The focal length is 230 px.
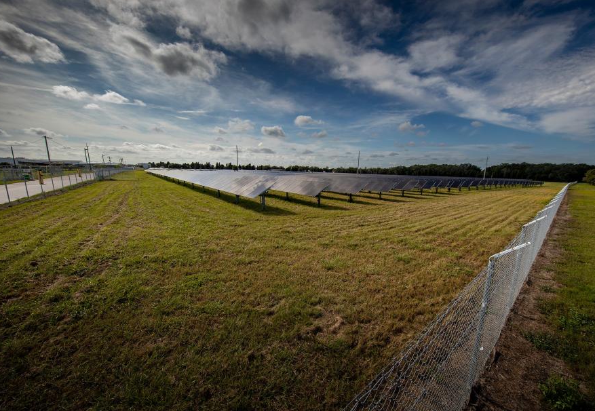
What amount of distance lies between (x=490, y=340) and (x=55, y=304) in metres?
9.32

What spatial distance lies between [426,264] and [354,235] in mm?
3800

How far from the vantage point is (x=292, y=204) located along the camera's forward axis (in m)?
20.2

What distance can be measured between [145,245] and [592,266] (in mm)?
16219

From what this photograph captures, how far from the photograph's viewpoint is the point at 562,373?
142 inches

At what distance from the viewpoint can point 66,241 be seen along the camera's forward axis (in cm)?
995

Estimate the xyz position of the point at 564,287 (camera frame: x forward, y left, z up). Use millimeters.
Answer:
(6275, -7648, -2374)

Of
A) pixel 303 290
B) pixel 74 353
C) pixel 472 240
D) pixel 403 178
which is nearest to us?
pixel 74 353

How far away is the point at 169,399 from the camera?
131 inches

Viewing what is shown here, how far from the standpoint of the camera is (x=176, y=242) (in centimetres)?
979

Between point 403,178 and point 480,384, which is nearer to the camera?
point 480,384

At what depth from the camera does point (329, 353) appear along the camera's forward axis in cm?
409

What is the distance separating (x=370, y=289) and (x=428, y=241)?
5.72m

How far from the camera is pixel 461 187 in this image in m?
49.7

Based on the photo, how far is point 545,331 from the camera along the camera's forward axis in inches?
181

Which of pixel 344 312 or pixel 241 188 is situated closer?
pixel 344 312

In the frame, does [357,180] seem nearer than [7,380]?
No

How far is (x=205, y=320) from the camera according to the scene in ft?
16.3

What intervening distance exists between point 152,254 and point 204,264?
2260mm

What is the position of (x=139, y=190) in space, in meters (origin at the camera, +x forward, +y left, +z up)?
(28.84, 18.72, 1.60)

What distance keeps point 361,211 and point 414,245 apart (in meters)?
7.82

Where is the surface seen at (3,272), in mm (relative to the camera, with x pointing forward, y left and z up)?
(7097, 8509, -1974)

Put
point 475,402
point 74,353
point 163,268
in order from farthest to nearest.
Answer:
point 163,268, point 74,353, point 475,402
